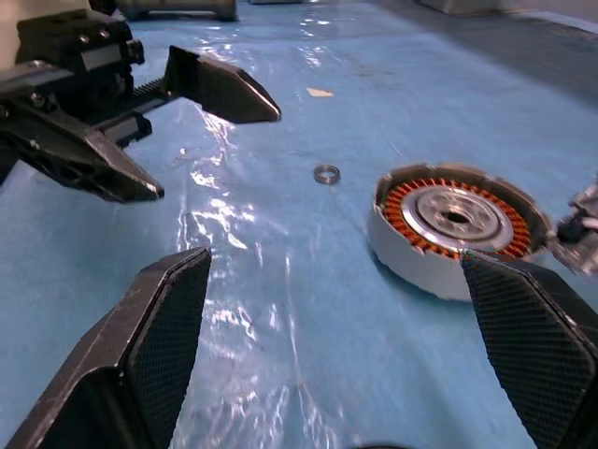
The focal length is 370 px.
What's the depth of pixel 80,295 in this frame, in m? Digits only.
0.195
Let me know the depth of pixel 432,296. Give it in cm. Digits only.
18.7
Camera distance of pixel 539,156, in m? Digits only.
0.300
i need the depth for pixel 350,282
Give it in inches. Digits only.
7.8
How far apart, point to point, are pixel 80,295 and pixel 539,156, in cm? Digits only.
34.6
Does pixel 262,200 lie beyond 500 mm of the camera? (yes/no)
no
